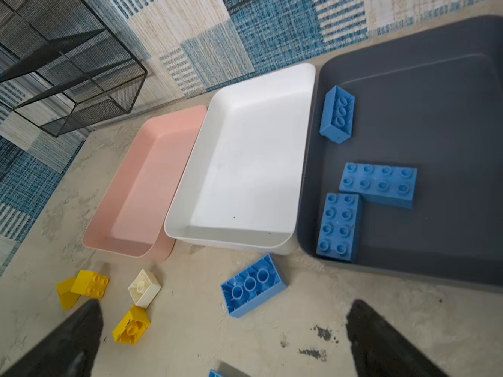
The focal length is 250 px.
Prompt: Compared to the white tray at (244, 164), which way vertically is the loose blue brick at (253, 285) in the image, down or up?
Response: down

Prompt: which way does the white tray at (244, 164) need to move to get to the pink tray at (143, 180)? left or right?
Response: left

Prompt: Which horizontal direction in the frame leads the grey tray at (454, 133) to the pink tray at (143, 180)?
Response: left

